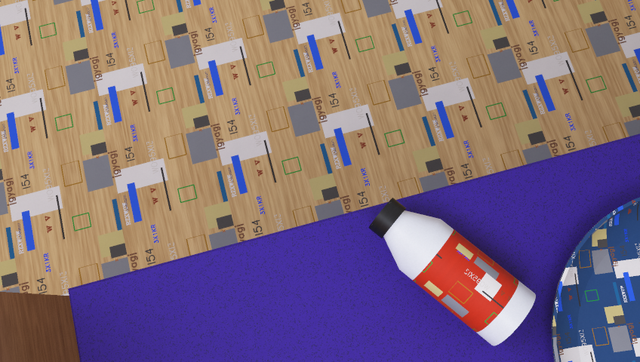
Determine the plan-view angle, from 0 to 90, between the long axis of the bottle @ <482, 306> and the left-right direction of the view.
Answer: About 40°
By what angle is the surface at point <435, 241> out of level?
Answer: About 10°
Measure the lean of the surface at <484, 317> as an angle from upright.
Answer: About 51°
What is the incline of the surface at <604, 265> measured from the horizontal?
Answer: About 1°
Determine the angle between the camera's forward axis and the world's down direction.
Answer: About 13°
